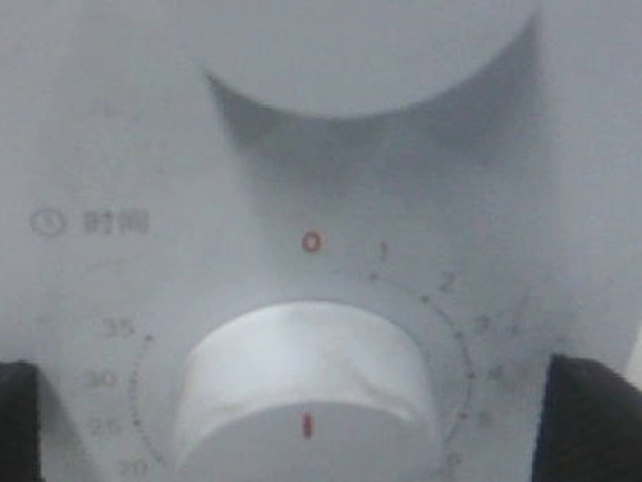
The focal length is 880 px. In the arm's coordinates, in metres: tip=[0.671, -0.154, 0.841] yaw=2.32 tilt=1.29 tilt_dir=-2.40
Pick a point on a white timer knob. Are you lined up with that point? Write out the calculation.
White timer knob: pixel (313, 415)
Where the gripper would land if lowered straight down: (289, 423)
Error right in the picture ≈ 0.002 m
Error up in the picture ≈ -0.008 m
Picture right, in the arm's axes = (cos(yaw), sin(yaw)) = (cos(2.32), sin(2.32)) = (-0.681, 0.732)
Picture up, in the arm's axes = (-sin(yaw), cos(yaw)) = (-0.732, -0.681)
Move = error right × picture right + error up × picture up = 0.002 × (-0.681, 0.732) + (-0.008) × (-0.732, -0.681) = (0.004, 0.007) m
Goal = tip + move = (0.671, -0.154) + (0.004, 0.007) = (0.675, -0.147) m
Distance to move = √(0.004² + 0.007²) = 0.008 m
Lined up (within 0.02 m)? 0.008 < 0.02, so yes
